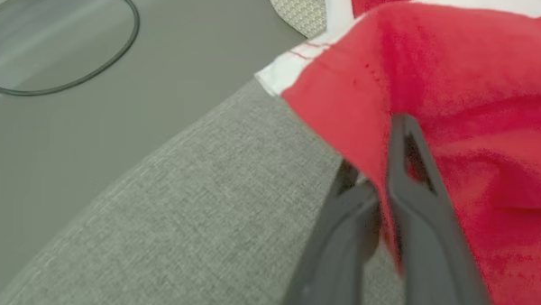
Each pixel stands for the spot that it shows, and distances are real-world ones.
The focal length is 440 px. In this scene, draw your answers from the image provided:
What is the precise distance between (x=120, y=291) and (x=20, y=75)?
639mm

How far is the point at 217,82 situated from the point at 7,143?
0.263 m

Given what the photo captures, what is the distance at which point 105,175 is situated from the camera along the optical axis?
58.3 cm

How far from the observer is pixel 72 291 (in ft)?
0.517

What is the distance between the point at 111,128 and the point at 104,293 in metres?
0.497

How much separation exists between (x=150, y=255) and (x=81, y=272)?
0.022 m

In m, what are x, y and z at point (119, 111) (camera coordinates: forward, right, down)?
(0.635, -0.194, -0.057)

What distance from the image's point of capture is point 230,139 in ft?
0.563

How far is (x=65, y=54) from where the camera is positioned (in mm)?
706

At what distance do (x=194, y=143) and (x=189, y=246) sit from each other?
0.040 m

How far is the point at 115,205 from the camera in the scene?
0.170m

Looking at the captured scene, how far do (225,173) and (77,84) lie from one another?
572 mm

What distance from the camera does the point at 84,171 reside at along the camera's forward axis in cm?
59.0

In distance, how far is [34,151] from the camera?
0.618m

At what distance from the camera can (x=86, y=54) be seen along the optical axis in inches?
27.61

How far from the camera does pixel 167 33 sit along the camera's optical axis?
708 millimetres

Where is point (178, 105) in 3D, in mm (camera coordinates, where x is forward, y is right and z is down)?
(629, -119, -65)

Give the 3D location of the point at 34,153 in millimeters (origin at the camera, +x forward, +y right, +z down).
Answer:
(617, -282, -2)
